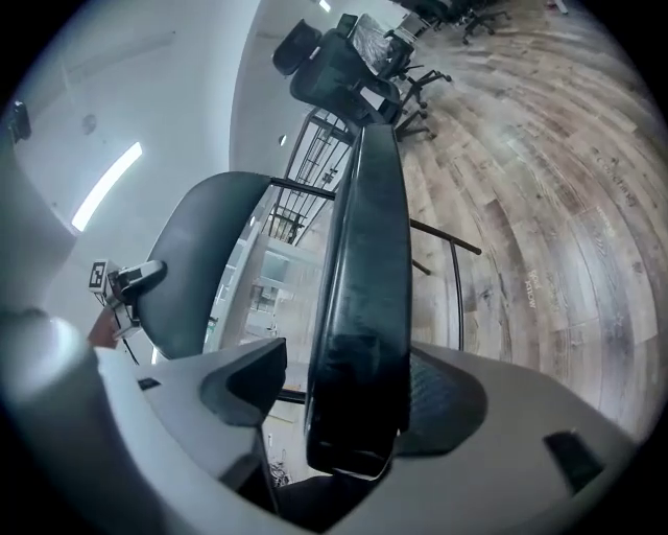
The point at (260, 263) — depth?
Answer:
639 mm
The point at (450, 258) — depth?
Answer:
604 mm
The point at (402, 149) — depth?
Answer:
1189 mm
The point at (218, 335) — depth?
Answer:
446 mm
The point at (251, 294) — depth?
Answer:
594 mm
